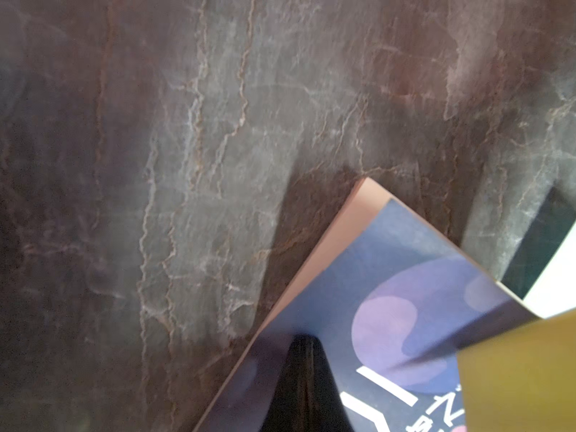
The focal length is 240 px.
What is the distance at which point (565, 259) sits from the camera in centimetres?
10.5

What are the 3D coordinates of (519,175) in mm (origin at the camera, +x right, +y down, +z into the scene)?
(104, -17, 100)

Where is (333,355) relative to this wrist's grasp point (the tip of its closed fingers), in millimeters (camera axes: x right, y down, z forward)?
(11, 3, 2)

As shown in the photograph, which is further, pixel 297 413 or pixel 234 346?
pixel 234 346

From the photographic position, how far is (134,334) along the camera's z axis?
9.7cm

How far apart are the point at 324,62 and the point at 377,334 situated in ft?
0.339

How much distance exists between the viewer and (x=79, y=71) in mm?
88

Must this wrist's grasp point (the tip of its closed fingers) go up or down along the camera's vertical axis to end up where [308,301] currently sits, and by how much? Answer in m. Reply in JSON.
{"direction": "up", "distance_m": 0.018}

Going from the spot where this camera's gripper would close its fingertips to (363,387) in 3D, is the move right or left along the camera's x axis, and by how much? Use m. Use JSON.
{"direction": "right", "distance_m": 0.024}

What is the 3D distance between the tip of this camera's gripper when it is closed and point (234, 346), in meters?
0.029

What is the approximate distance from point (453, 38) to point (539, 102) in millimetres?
49

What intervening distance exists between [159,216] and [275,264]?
0.046 meters

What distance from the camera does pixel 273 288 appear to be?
98 mm

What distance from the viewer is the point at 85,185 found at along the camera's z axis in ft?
0.299

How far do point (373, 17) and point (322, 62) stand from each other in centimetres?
2.7

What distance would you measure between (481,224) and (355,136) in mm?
68

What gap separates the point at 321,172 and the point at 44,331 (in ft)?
0.379

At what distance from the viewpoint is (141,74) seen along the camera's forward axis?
3.51 inches

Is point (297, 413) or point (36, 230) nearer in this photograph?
point (297, 413)

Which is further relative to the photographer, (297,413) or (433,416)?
(433,416)

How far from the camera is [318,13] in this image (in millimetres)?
91

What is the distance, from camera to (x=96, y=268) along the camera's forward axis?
0.094 m

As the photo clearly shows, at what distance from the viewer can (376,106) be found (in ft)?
0.310

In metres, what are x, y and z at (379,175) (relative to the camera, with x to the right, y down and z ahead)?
(0.038, -0.016, 0.097)

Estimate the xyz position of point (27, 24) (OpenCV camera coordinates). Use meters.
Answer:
(-0.085, -0.059, 0.086)
